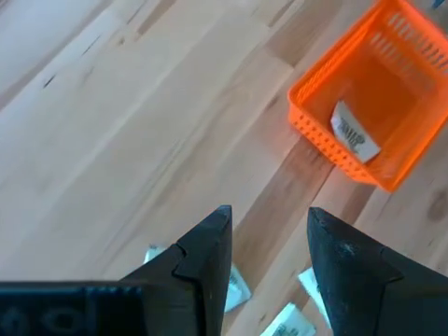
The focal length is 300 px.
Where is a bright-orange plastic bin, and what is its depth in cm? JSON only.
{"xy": [403, 75], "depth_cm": 31.1}
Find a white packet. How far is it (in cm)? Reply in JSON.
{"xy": [239, 295], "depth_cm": 25.6}
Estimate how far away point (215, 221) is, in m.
0.091
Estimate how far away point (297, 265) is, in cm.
26.9
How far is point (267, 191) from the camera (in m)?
0.277
